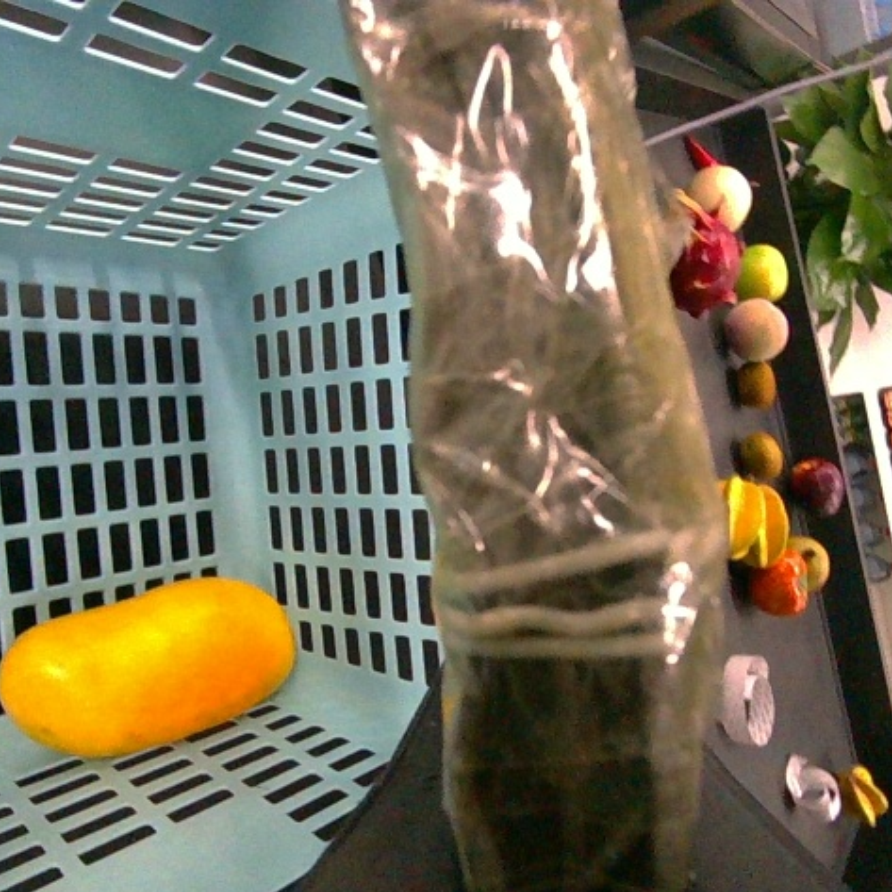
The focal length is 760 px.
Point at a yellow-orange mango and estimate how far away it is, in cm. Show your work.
Position in the image: (146, 662)
Edge pixels: (127, 600), (170, 744)
Span in pixels = sqrt((170 - 127)^2 + (744 - 600)^2) = 150 px
True span: about 5.9 cm
Depth = focal length * true span / span in pixels = 760 * 5.9 / 150 = 29.9 cm
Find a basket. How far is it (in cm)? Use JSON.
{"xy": [38, 378], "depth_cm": 29.9}
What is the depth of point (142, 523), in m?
0.325
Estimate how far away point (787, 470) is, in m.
1.194
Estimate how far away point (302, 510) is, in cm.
34.4
